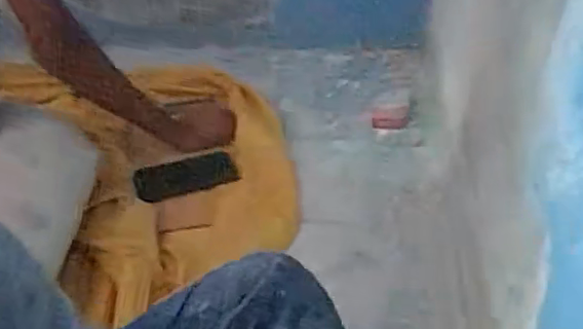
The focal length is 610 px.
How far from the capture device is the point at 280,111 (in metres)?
1.097

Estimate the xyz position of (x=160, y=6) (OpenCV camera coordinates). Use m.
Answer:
(-0.266, -0.320, 1.247)

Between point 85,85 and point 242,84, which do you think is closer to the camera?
point 85,85

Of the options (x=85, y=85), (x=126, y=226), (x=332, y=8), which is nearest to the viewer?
(x=126, y=226)

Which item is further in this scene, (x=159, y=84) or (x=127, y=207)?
(x=159, y=84)

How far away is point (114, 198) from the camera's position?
89.1cm

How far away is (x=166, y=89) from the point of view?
3.748 ft

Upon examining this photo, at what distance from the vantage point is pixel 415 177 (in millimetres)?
934

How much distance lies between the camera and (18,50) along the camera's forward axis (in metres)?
0.792

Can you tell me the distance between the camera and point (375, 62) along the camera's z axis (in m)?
1.198

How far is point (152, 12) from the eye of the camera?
4.147 ft

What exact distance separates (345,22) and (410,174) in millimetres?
398

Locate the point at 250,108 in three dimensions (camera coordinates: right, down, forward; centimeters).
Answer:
(-7.3, -10.1, 110.5)

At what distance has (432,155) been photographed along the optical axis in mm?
968

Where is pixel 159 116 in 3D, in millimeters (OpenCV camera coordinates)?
(-216, -78, 1006)

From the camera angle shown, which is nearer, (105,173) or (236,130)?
(105,173)

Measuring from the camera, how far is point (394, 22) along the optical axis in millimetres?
1182

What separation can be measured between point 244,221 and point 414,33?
544mm

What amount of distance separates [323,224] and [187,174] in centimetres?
23.4

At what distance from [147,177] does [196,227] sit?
0.131 metres

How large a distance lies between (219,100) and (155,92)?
12.3 cm

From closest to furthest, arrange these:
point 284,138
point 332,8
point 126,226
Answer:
1. point 126,226
2. point 284,138
3. point 332,8

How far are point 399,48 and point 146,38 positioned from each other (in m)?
0.533
